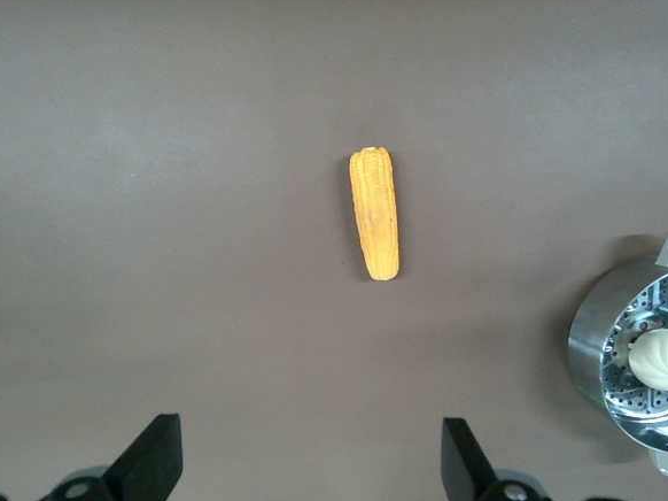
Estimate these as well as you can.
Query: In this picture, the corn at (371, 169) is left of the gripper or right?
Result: right
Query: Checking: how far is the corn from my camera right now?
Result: 0.501 m
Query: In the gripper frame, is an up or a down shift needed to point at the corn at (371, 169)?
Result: up
